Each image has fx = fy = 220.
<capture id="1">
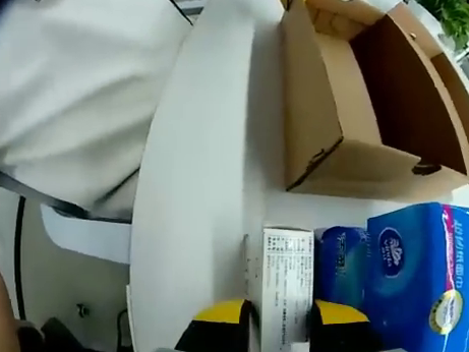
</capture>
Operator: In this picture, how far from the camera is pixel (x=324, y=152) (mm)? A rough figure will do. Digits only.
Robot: 110
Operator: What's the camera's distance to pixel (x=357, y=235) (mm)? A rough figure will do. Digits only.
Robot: 112
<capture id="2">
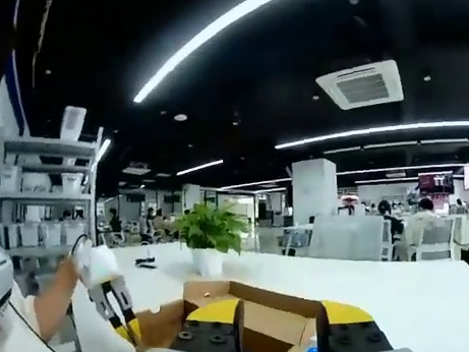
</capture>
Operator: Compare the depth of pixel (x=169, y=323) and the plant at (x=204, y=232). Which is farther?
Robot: plant at (x=204, y=232)
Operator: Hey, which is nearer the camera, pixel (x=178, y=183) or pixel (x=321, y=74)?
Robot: pixel (x=321, y=74)
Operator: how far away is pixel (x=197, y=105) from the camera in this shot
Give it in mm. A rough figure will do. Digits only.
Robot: 3218
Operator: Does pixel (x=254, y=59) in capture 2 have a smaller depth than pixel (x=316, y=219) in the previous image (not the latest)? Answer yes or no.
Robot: No
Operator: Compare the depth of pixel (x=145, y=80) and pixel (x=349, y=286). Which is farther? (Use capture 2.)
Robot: pixel (x=145, y=80)
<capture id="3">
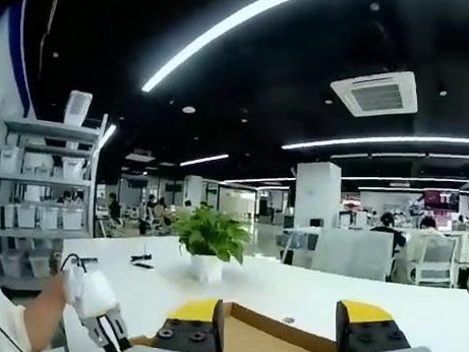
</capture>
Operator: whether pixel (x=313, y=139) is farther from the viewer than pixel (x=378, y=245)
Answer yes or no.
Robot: Yes
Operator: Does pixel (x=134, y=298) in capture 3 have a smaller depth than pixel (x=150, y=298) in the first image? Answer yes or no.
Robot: No
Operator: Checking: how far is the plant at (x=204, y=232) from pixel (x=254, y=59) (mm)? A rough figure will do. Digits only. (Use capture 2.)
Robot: 2083
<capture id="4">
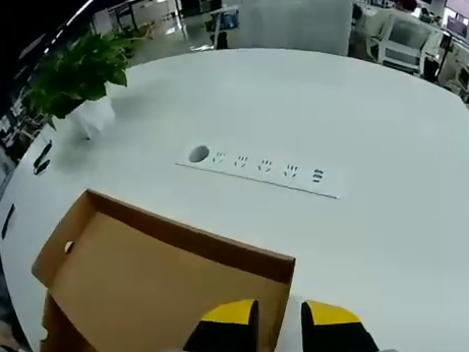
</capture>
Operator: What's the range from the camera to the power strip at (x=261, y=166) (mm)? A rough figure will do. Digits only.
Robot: 344
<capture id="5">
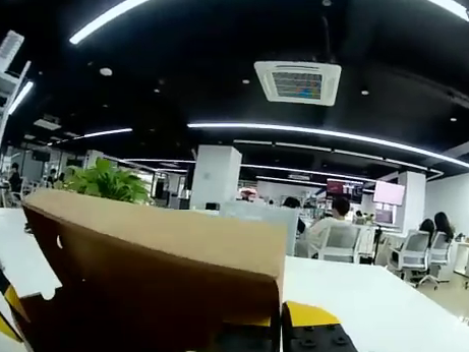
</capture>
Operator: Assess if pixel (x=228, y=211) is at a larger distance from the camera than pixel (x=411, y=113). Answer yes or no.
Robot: No
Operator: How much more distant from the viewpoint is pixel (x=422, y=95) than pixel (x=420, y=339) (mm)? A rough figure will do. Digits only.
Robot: 1733
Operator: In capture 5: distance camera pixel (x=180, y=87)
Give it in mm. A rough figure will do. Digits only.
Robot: 3136
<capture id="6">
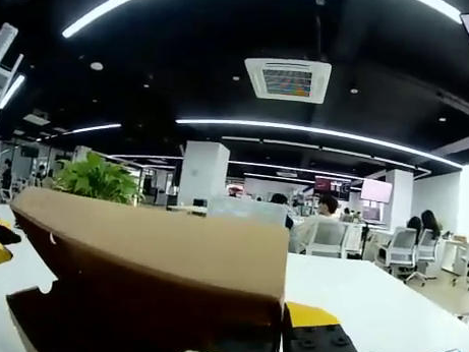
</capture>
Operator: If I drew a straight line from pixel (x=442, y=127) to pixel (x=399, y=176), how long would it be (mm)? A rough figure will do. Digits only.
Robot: 2172
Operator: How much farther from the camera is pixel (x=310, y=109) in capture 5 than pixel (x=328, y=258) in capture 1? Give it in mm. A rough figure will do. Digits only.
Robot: 3130
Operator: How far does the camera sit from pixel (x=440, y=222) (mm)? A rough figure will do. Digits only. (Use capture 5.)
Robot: 1978
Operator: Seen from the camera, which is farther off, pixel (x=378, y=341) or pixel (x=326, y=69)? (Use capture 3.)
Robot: pixel (x=326, y=69)
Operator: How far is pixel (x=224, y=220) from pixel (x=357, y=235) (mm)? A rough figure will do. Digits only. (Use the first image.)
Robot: 99
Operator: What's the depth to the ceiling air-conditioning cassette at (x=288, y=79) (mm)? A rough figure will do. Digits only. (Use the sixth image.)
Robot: 2389
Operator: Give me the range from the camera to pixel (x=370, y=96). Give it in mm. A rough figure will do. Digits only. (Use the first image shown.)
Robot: 246
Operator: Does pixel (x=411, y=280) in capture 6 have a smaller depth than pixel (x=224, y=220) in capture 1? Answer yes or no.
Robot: No
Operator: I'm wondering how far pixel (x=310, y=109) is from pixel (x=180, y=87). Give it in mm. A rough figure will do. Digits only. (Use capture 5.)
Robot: 2103
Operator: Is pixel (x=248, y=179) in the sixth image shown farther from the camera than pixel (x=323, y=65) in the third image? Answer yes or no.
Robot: Yes
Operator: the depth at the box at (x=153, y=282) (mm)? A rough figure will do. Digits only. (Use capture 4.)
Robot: 191
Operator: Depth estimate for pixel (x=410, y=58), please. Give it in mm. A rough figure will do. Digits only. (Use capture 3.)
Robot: 1407
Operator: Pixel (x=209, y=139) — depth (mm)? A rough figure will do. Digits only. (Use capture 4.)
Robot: 414
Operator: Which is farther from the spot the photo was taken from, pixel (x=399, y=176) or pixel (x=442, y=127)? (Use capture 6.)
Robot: pixel (x=399, y=176)
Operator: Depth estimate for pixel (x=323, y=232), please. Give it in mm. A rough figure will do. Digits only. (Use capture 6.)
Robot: 2241
